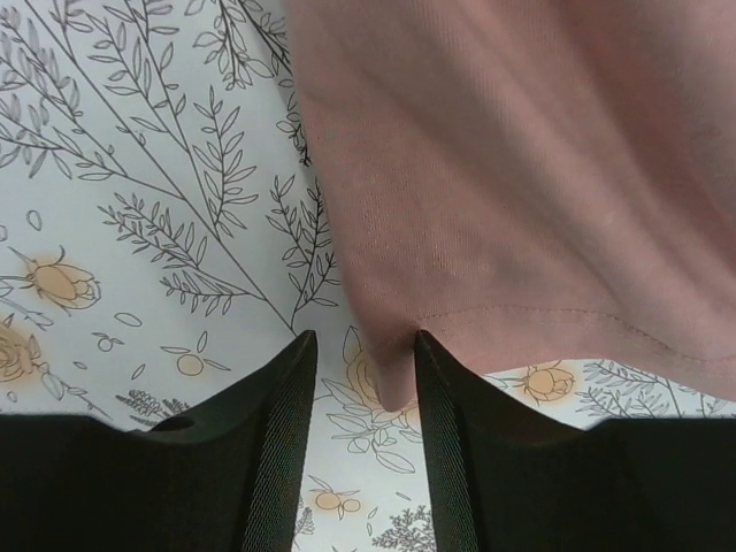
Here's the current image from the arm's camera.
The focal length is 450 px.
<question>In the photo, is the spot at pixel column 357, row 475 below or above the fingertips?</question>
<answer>The spot at pixel column 357, row 475 appears below the fingertips in the photo.</answer>
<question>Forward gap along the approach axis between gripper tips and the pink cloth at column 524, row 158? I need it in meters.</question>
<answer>0.022 m in the pointing direction.</answer>
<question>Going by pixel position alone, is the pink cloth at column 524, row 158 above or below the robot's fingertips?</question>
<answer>In the image, the pink cloth at column 524, row 158 is above the robot's fingertips.</answer>
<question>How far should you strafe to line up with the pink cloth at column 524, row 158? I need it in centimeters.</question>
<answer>Around 4.3 cm to the right.</answer>
